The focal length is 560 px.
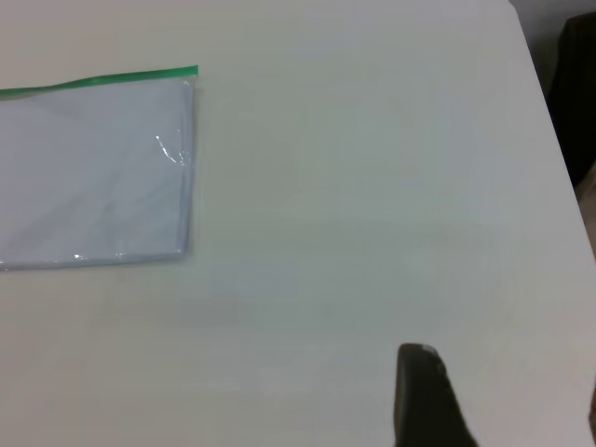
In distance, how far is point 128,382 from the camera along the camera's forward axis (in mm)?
470

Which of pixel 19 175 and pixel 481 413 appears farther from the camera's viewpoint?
pixel 19 175

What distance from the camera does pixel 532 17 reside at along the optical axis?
38.21 inches

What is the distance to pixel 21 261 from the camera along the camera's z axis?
1.754 feet

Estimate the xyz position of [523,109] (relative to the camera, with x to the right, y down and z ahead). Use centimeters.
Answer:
(25.2, -13.0, 62.4)

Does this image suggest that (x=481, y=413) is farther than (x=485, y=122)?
No

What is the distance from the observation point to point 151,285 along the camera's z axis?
518 mm

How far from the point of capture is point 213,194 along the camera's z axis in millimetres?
571

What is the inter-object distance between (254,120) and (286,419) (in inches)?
12.65

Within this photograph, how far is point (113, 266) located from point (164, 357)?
4.16 inches

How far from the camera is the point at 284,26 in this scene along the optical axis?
0.703 metres

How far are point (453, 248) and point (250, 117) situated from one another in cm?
25.8

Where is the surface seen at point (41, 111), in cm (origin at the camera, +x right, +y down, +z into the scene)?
(-27.9, -13.0, 63.5)

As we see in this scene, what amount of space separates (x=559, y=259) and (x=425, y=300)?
134mm

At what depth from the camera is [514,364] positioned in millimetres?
474

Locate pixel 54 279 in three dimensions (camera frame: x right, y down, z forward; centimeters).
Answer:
(-21.9, 4.7, 52.4)

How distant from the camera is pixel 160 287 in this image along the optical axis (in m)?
0.516

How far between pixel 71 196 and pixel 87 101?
13.2cm

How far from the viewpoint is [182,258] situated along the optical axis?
532mm

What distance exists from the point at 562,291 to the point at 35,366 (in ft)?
1.511
